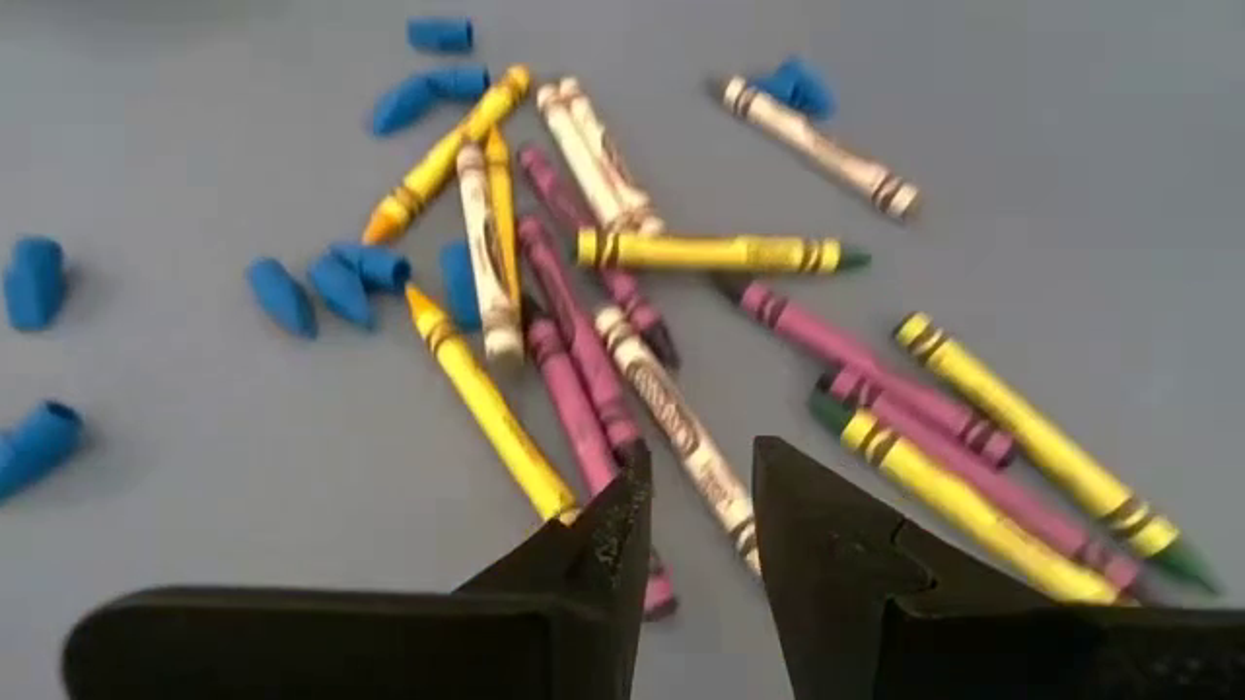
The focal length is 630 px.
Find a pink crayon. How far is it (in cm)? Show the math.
Position in the image: (784, 317)
Edge pixels: (717, 275), (1012, 456)
Size in pixels = √((1012 − 717)² + (456 − 275)²) = 346 px
Actual size ≈ 8.9 cm
Depth = focal length × actual size ÷ size in pixels = 630 × 8.9 ÷ 346 = 16.2 cm
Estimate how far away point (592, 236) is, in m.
0.17
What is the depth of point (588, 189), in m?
0.20
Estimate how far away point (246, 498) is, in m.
0.15
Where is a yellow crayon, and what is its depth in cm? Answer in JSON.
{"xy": [541, 485], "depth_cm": 14.4}
